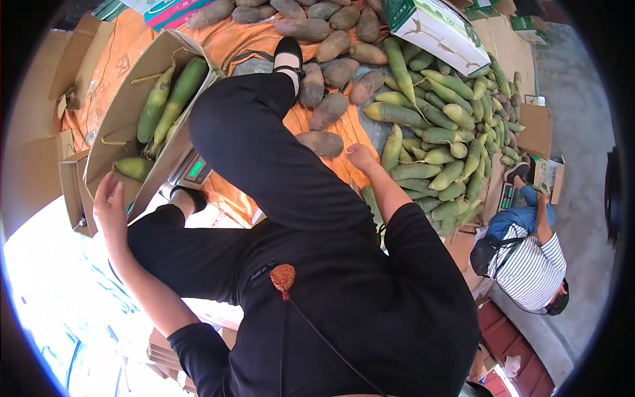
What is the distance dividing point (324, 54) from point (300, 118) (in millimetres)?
226

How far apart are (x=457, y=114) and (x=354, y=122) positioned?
1.209ft

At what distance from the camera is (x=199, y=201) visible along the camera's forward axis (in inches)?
23.91

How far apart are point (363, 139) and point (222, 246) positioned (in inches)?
21.87

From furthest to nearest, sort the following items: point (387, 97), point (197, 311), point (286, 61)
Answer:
1. point (197, 311)
2. point (387, 97)
3. point (286, 61)

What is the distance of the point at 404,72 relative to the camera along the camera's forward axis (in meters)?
0.527

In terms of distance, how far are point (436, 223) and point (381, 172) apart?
1.860 feet

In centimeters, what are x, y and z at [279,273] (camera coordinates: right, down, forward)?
(-4.4, 10.5, 26.4)

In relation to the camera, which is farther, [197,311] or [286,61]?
[197,311]

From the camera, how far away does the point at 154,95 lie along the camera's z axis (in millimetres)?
285

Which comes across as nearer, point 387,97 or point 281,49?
point 281,49

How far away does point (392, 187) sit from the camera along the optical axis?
16.21 inches

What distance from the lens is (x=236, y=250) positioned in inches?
15.16

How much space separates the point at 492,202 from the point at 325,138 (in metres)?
1.342

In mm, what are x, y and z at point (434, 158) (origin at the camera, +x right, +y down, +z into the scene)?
(434, -137, 613)

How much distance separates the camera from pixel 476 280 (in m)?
1.403

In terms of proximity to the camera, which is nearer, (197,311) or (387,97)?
(387,97)

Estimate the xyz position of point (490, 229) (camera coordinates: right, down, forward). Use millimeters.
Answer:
(891, 163, 708)

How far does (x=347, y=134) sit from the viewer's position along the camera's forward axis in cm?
66.3

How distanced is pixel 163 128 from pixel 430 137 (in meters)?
0.782

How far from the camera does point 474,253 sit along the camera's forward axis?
74.0 centimetres

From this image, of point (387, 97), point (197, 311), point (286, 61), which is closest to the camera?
point (286, 61)

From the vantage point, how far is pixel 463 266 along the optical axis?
45.66 inches
